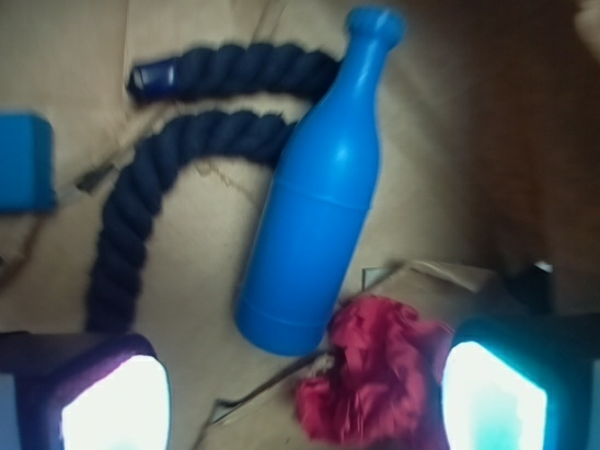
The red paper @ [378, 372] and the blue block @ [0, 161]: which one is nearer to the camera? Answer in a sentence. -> Between the red paper @ [378, 372] and the blue block @ [0, 161], the one that comes first in depth is the blue block.
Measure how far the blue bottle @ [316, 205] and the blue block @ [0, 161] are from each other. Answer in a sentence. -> The actual distance between the blue bottle @ [316, 205] and the blue block @ [0, 161] is close to 96 millimetres.
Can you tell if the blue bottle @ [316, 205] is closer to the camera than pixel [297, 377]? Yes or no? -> Yes
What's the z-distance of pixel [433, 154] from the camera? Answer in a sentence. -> Looking through the camera, pixel [433, 154] is about 158 millimetres away.
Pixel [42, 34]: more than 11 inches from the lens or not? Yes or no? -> No
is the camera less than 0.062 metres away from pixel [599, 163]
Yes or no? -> No
